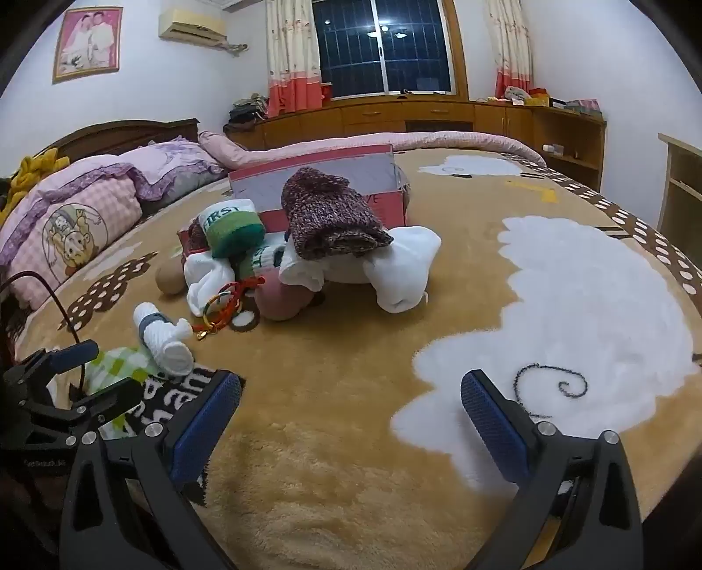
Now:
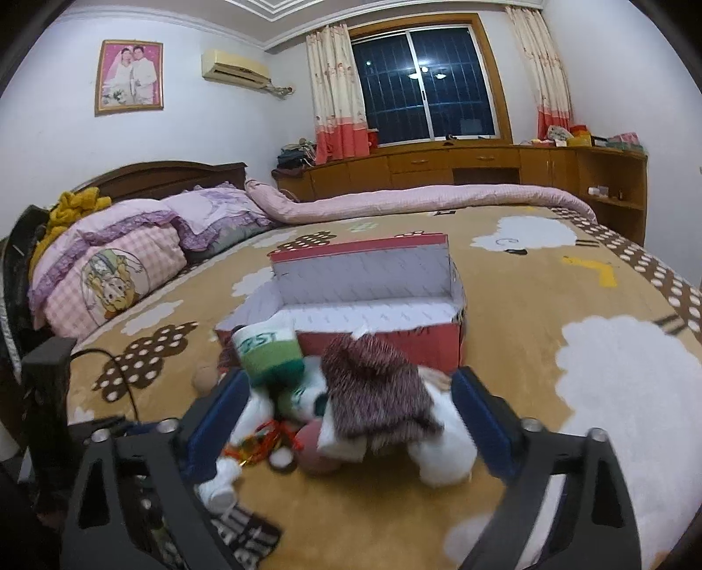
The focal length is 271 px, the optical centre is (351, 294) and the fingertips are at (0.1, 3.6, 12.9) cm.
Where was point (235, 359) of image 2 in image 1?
[201, 240]
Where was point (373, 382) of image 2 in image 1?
[327, 196]
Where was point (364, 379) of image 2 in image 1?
[319, 193]
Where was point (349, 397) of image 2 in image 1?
[306, 207]
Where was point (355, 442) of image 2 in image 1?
[314, 263]
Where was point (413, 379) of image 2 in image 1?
[361, 202]
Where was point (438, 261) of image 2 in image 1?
[385, 169]
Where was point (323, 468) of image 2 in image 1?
[285, 314]
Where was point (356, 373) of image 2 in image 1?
[313, 191]
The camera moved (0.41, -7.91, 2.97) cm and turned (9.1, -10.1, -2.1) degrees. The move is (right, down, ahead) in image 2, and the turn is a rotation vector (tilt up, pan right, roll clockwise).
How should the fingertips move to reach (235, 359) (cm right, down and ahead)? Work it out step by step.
In image 1: (201, 240)
Lens distortion: too large to triangulate
Depth ~ 24.1 cm
Right of the camera ~ -11.2 cm
Down from the camera ~ 6.4 cm
Offset = (right, down, depth) - fingertips = (-11.2, 6.4, 24.1) - (0.1, 3.6, 12.9) = (-11.3, 2.8, 11.2) cm
If I closed now, would that point be between the fingertips? no
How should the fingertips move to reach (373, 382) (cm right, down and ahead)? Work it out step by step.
In image 1: (327, 196)
Lens distortion: small
Corrected for the turn = (327, 196) rotated by (-9.1, 10.1, 2.1) degrees = (378, 242)
Disparity in y = 242 - 382 = -140 px
Pixels from centre = 242 - 294 = -52 px
Depth = (focal length * move down - pixels from centre * move ahead) / disparity = (271 * (-7.91) - (-52) * 2.97) / (-140) = (-2143.61 - (-154.44)) / (-140) = -1989.17 / (-140) = 14.2 cm
Right of the camera ~ 1.2 cm
Down from the camera ~ 4.8 cm
Offset = (right, down, depth) - fingertips = (1.2, 4.8, 14.2) - (0.1, 3.6, 12.9) = (1.1, 1.2, 1.3) cm
If I closed now, would that point be between the fingertips? maybe
